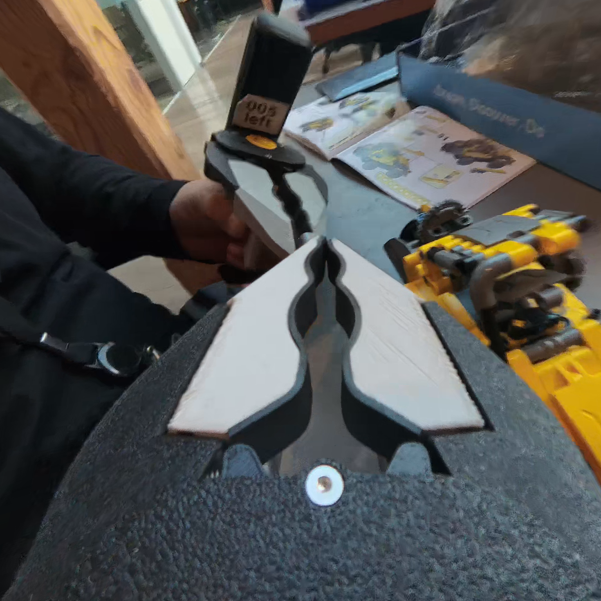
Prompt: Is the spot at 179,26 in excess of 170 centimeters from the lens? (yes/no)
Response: yes

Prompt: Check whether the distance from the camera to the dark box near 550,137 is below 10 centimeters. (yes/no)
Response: no

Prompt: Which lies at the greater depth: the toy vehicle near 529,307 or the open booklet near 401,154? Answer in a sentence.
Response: Between the toy vehicle near 529,307 and the open booklet near 401,154, the greater distance from the camera belongs to the open booklet.

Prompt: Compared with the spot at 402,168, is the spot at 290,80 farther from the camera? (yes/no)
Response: no

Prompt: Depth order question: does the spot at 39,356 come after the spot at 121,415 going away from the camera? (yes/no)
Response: yes

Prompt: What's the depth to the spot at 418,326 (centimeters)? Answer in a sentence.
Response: From the viewpoint of this photo, the spot at 418,326 is 8.7 centimeters away.

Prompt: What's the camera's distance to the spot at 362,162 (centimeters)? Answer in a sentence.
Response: Relative to the camera, the spot at 362,162 sits at a depth of 33.8 centimeters.

